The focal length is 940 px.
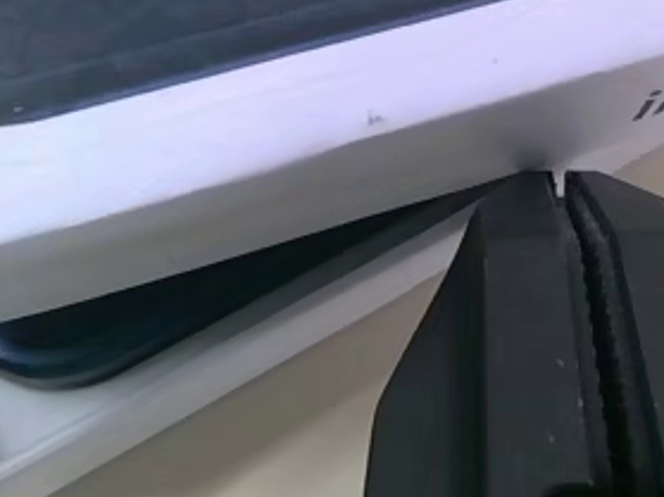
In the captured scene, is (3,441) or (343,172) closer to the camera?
(343,172)

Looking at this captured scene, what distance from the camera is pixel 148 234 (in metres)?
0.08

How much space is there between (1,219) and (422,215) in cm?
4.5

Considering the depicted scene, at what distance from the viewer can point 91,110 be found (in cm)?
7.7

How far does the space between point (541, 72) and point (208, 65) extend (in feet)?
0.09

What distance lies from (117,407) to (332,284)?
0.088 ft

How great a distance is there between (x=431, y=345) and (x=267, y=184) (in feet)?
0.06

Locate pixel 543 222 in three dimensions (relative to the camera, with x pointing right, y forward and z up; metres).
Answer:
(0.018, 0.081, 0.002)

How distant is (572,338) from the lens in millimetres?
68

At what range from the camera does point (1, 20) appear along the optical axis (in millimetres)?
80

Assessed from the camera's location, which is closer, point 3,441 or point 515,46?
point 515,46

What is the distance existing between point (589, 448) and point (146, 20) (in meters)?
0.05

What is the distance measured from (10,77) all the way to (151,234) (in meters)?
0.02

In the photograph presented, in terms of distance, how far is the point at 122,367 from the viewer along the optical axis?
0.11 m

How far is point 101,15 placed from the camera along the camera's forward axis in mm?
81

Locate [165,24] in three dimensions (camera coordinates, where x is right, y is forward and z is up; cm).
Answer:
(-1.4, 8.1, 1.9)

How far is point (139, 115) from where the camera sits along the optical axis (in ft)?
0.25

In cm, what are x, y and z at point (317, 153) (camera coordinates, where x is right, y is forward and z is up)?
(-0.1, 7.6, 0.8)

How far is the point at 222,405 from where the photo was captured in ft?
0.44

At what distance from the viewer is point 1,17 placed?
0.263ft

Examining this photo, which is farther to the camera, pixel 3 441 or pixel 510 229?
pixel 3 441
